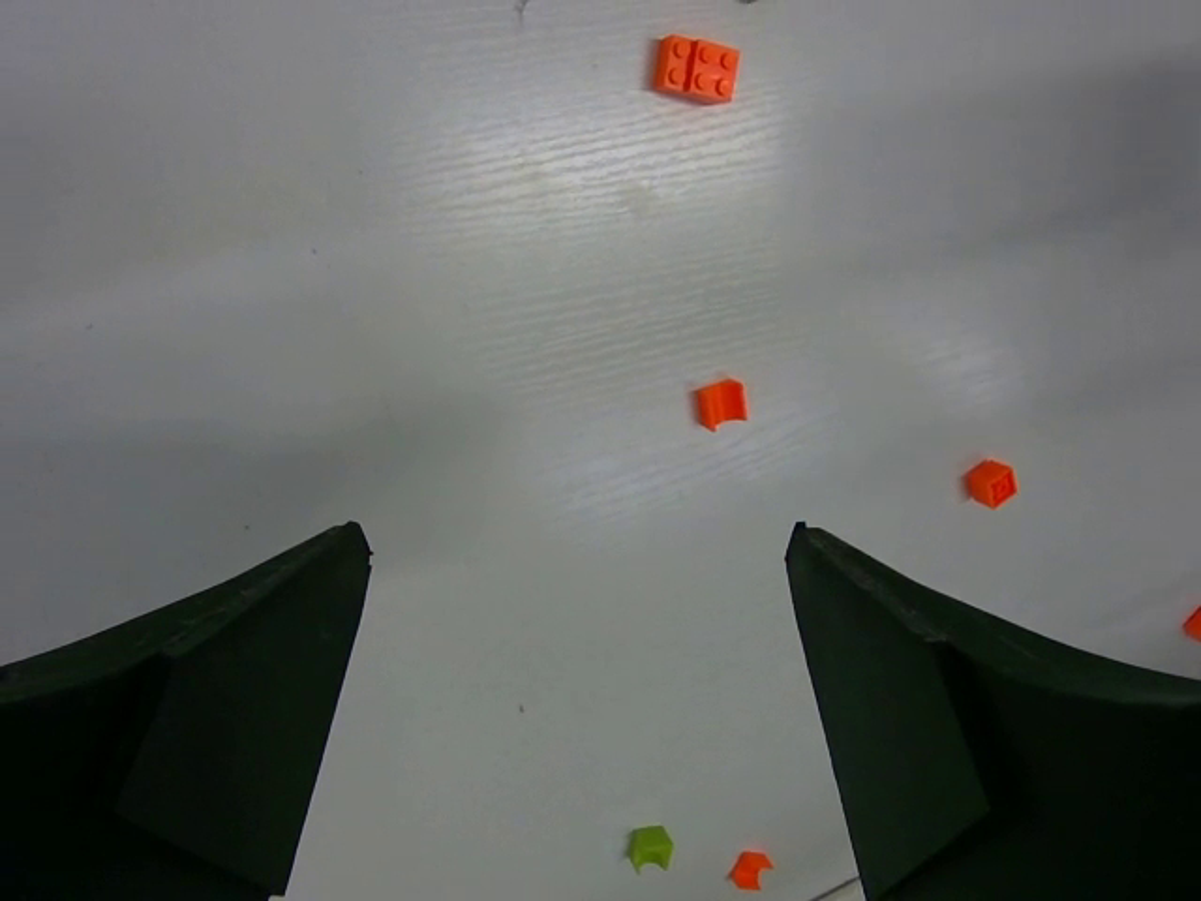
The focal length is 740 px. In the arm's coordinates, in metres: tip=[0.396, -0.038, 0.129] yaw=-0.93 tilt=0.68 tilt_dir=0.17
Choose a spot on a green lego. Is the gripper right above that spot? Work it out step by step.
Green lego: at (652, 845)
Where the gripper would land: (469, 417)
Error right in the picture ~ 0.076 m
Error up in the picture ~ -0.216 m
Picture right, in the arm's axes = (cos(yaw), sin(yaw)) = (cos(-0.93), sin(-0.93)) = (0.598, -0.802)
Picture up, in the arm's axes = (-sin(yaw), cos(yaw)) = (0.802, 0.598)
Move = error right * picture right + error up * picture up = 0.076 * (0.598, -0.802) + (-0.216) * (0.802, 0.598) = (-0.128, -0.190) m
Target = tip + move = (0.396, -0.038) + (-0.128, -0.190) = (0.268, -0.228) m
Length of the move = sqrt((-0.128)**2 + (-0.190)**2) = 0.229 m
Lined up (within 0.02 m)? 0.229 >= 0.02, so no
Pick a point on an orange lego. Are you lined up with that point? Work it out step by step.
Orange lego: at (989, 483)
Where the gripper would land: (469, 417)
Error right in the picture ~ 0.244 m
Error up in the picture ~ -0.052 m
Picture right, in the arm's axes = (cos(yaw), sin(yaw)) = (cos(-0.93), sin(-0.93)) = (0.598, -0.802)
Picture up, in the arm's axes = (-sin(yaw), cos(yaw)) = (0.802, 0.598)
Move = error right * picture right + error up * picture up = 0.244 * (0.598, -0.802) + (-0.052) * (0.802, 0.598) = (0.104, -0.227) m
Target = tip + move = (0.396, -0.038) + (0.104, -0.227) = (0.500, -0.265) m
Length of the move = sqrt(0.104**2 + (-0.227)**2) = 0.250 m
Lined up (within 0.02 m)? 0.250 >= 0.02, so no
